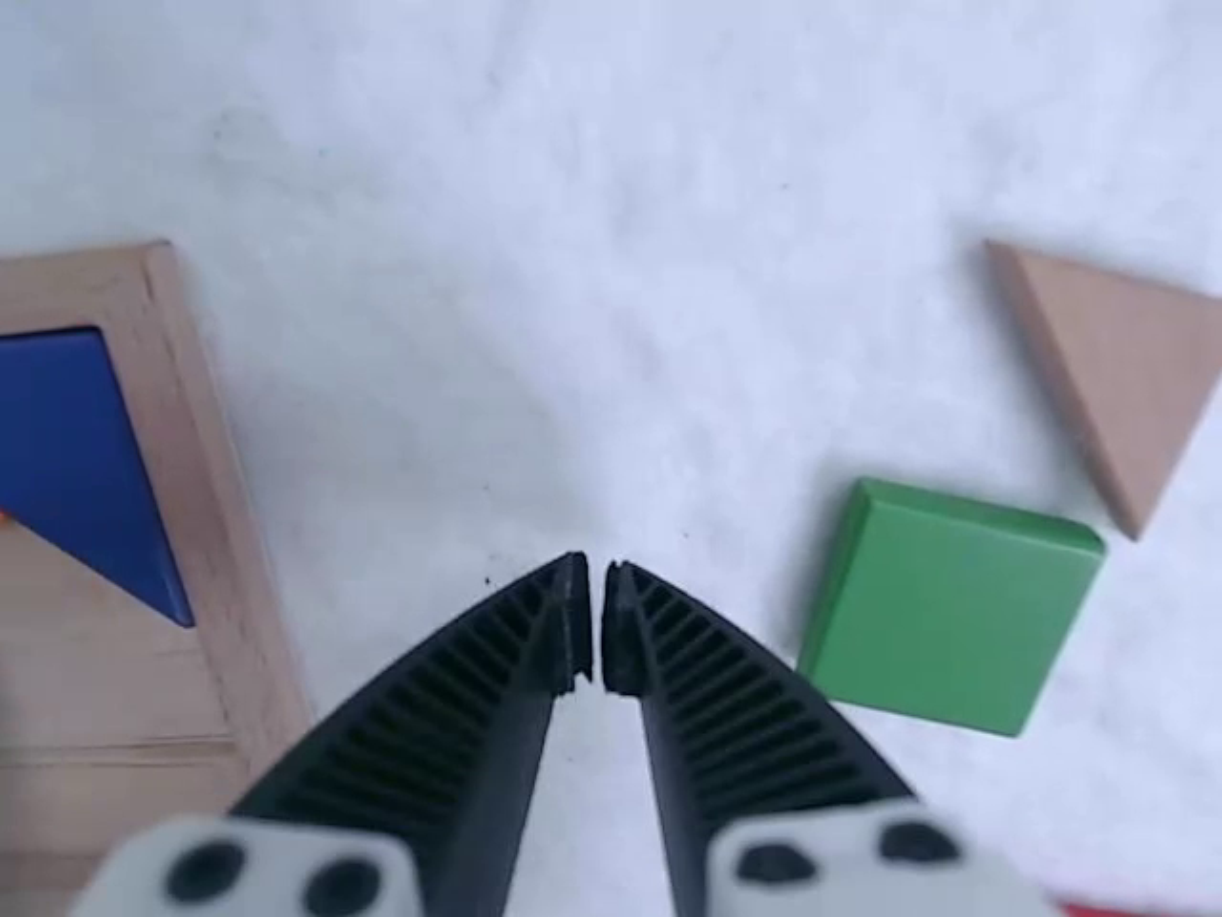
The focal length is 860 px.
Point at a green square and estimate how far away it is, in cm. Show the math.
Pixel: (951, 602)
Opposite edges: (819, 581), (1065, 635)
Apparent size = √((1065 − 819)² + (635 − 581)²) = 252 px
Physical size ≈ 3.6 cm
Depth = focal length × physical size ÷ apparent size = 860 × 3.6 ÷ 252 = 12.3 cm
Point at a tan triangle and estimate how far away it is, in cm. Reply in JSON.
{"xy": [1117, 373], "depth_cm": 11.6}
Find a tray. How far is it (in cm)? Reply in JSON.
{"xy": [201, 516], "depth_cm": 12.8}
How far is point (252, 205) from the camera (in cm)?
11.8
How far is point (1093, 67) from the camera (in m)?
0.107
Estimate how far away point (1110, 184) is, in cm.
11.3
